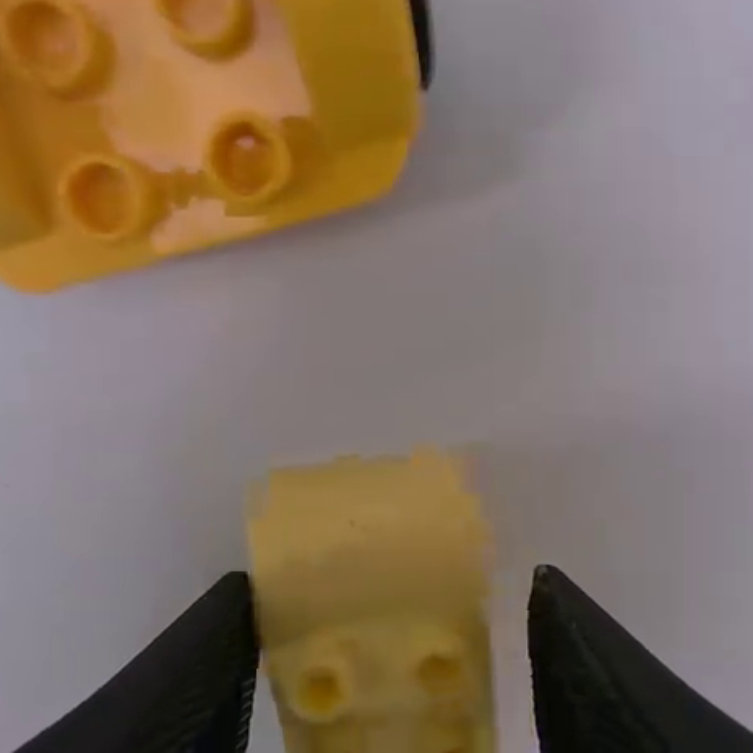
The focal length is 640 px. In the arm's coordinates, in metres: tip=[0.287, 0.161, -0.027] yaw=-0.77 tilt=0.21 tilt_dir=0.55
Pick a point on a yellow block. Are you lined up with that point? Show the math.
Yellow block: at (374, 560)
Spot straight below the gripper: (392, 604)
Offset right in the picture ≈ -0.003 m
Offset up in the picture ≈ 0.013 m
Picture right, in the arm's axes = (cos(yaw), sin(yaw)) = (cos(-0.77), sin(-0.77)) = (0.718, -0.696)
Picture up, in the arm's axes = (-sin(yaw), cos(yaw)) = (0.696, 0.718)
Move = offset right · picture right + offset up · picture up = -0.003 · (0.718, -0.696) + 0.013 · (0.696, 0.718) = (0.007, 0.011) m
Target = tip + move = (0.287, 0.161) + (0.007, 0.011) = (0.294, 0.172) m
Distance to move = √(0.007² + 0.011²) = 0.013 m
Lined up (within 0.02 m)? 0.013 < 0.02, so yes
